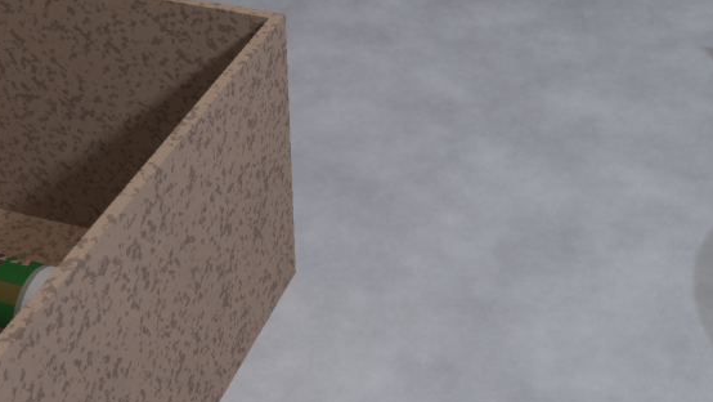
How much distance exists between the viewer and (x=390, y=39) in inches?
35.75

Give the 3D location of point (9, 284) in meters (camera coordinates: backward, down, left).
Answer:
(-0.611, 0.043, 0.179)

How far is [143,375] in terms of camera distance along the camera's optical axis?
1.671 feet

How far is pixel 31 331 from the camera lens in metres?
0.411

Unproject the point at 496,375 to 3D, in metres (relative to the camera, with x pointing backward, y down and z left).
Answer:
(-0.621, 0.092, -0.074)

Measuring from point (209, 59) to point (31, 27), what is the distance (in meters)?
0.105

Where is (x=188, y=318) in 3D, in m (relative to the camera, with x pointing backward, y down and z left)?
(-0.545, 0.054, 0.077)

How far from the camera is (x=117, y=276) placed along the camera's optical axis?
466mm

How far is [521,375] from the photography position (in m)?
0.621

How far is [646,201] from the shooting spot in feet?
2.433

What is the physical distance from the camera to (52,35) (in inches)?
25.04

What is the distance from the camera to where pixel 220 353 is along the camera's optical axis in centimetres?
59.5

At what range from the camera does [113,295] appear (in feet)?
1.529
